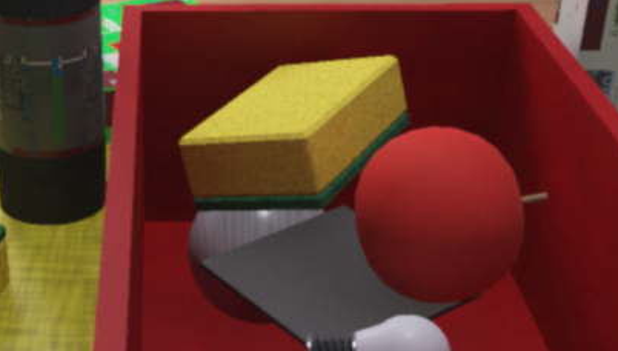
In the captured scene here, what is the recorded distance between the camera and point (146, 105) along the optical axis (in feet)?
1.929

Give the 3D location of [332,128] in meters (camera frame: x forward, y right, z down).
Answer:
(0.482, 0.009, -0.019)

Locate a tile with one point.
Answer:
[315, 280]

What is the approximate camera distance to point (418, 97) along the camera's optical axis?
60.3 cm

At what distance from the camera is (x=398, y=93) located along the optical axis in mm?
539

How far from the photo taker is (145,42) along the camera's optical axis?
57.3cm

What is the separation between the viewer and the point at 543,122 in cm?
54.6

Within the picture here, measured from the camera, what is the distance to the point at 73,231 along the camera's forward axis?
61.1 centimetres

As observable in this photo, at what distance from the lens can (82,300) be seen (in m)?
0.554

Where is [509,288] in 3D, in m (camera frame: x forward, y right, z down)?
(0.581, 0.096, 0.055)

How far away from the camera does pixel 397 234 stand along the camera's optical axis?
0.430 metres
